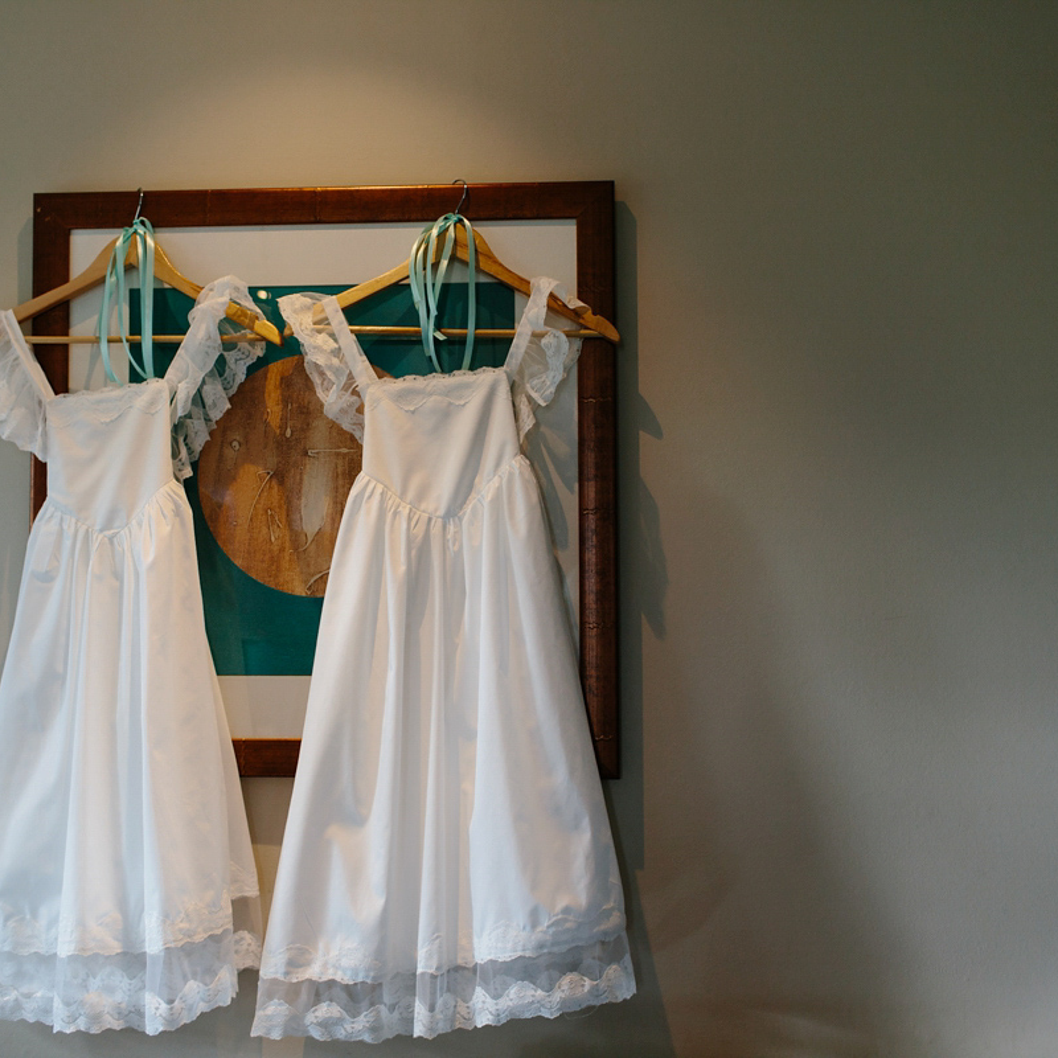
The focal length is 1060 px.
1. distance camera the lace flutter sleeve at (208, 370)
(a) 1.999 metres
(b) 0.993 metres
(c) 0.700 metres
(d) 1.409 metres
d
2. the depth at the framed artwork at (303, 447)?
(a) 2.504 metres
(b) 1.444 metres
b
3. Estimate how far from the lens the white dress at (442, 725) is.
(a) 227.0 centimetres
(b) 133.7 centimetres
b
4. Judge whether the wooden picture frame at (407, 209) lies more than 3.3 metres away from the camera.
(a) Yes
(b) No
b
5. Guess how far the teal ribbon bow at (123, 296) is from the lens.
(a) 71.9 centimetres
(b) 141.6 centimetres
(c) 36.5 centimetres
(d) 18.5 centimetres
b
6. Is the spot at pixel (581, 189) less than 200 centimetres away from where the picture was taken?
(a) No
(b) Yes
b
